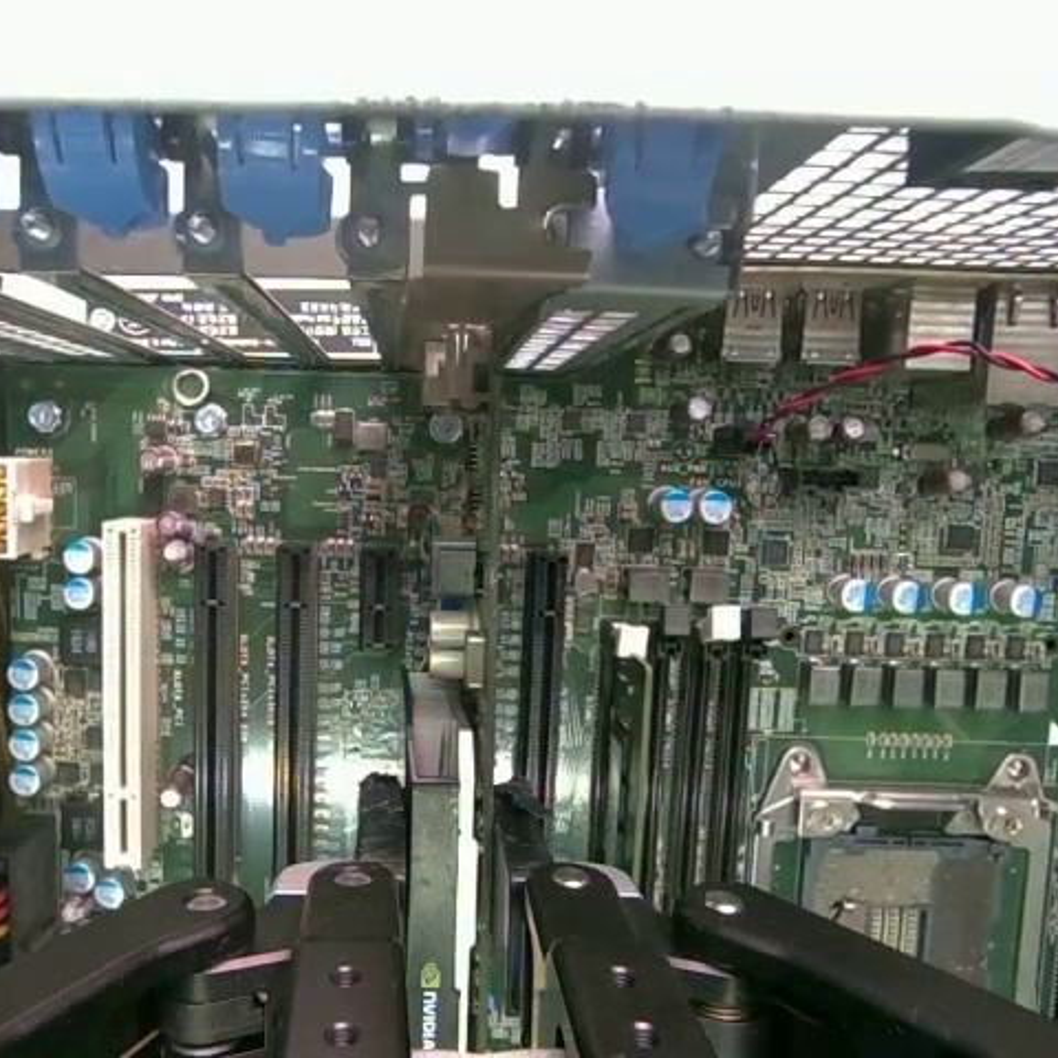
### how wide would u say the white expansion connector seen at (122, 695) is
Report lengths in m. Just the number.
0.013

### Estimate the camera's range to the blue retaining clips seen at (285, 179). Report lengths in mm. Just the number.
93

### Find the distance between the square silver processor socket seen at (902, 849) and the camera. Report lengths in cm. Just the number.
21.9

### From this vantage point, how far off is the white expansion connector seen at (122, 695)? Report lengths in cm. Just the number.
21.0

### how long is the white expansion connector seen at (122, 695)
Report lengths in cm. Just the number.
8.5

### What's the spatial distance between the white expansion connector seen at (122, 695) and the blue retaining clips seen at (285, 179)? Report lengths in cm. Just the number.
15.0

